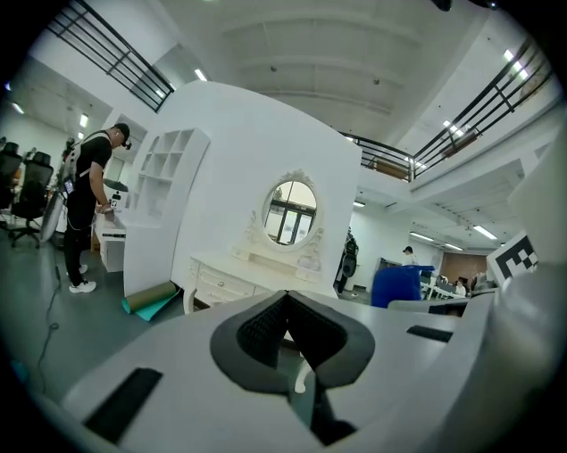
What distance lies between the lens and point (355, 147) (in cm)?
107.2

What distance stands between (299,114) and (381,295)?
1.654 metres

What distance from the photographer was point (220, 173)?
4.116 ft

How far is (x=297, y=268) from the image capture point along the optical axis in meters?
0.926

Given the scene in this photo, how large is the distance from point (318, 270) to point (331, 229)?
1.140 feet

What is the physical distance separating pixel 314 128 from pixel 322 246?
113.1 centimetres

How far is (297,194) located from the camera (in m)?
1.129

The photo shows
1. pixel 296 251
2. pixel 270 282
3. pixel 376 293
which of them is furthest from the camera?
pixel 296 251

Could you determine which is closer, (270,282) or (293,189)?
(270,282)

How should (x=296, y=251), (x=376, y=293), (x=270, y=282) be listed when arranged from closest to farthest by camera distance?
(x=376, y=293) → (x=270, y=282) → (x=296, y=251)

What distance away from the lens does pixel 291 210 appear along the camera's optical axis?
44.81 inches

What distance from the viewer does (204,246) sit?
1226 millimetres

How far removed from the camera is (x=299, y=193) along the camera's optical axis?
1125mm

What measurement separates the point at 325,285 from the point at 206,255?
0.887 m

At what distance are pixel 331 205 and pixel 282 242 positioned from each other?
0.504 meters

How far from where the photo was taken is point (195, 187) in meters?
1.302

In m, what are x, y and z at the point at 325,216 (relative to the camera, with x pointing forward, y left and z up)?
(1.051, -0.337, 0.082)

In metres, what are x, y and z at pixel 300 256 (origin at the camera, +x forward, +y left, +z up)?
(1.039, -0.133, -0.235)

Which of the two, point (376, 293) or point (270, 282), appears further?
point (270, 282)

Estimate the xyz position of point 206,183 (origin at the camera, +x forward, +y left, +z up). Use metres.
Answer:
(1.278, 0.812, 0.456)

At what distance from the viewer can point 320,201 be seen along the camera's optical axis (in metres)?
1.045

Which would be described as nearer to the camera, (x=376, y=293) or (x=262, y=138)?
(x=376, y=293)

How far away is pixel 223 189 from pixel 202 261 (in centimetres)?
76.3
